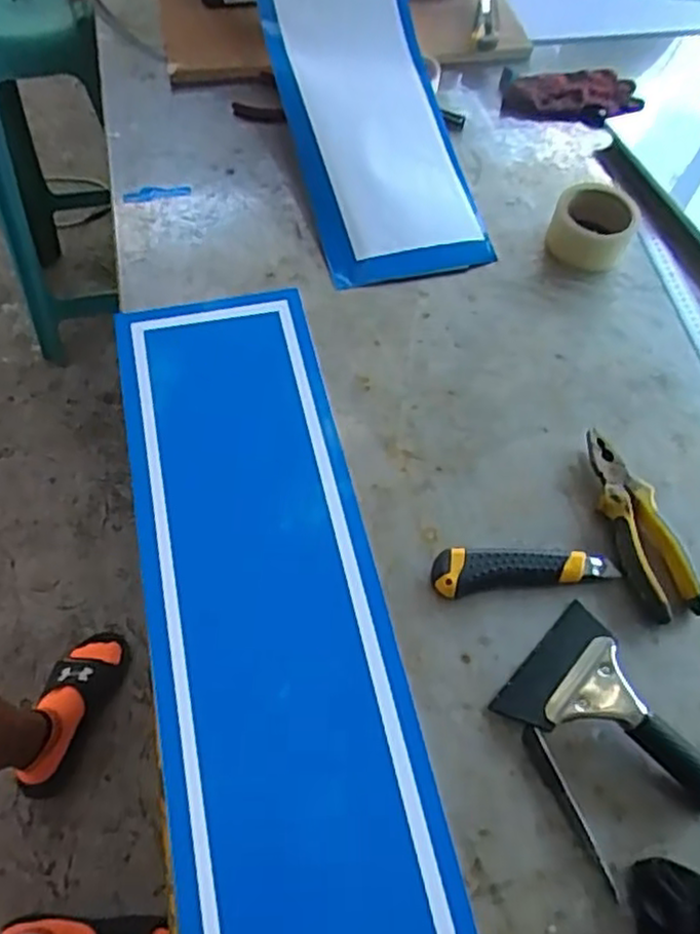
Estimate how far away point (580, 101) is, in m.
0.99
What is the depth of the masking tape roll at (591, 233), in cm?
84.9
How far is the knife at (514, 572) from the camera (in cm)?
63.8
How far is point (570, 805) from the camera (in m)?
0.55
